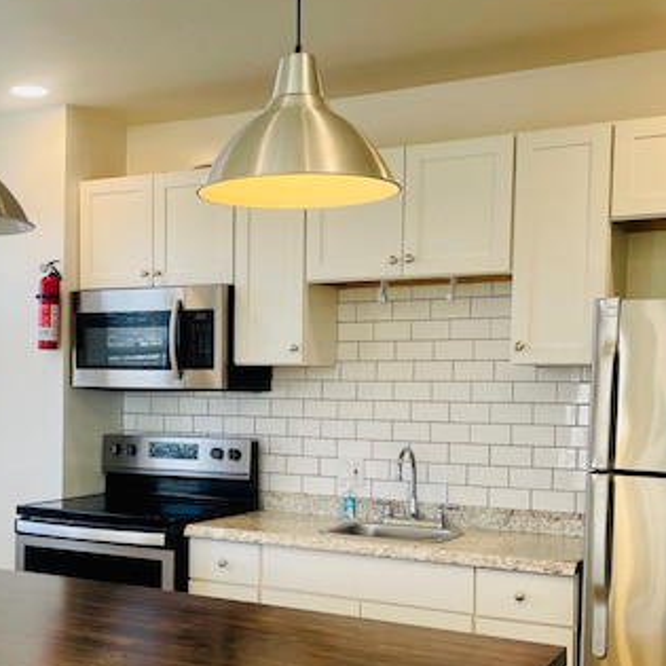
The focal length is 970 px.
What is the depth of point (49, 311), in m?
3.984
